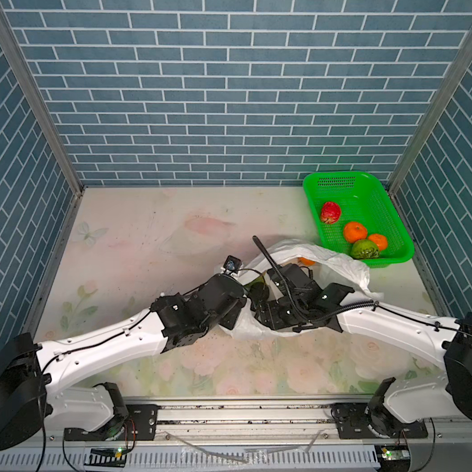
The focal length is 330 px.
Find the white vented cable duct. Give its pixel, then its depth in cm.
(254, 459), 71.3 cm
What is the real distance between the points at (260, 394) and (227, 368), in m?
0.098
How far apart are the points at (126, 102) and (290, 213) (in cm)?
65.9
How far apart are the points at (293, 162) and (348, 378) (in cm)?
70.4
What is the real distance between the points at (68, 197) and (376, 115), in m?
1.111
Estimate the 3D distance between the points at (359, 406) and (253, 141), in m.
0.812
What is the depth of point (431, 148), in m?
1.072
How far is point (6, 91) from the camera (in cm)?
88.9
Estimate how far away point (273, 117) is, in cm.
105.5
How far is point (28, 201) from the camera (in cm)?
97.0
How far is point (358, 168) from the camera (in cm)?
121.8
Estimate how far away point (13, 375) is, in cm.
45.5
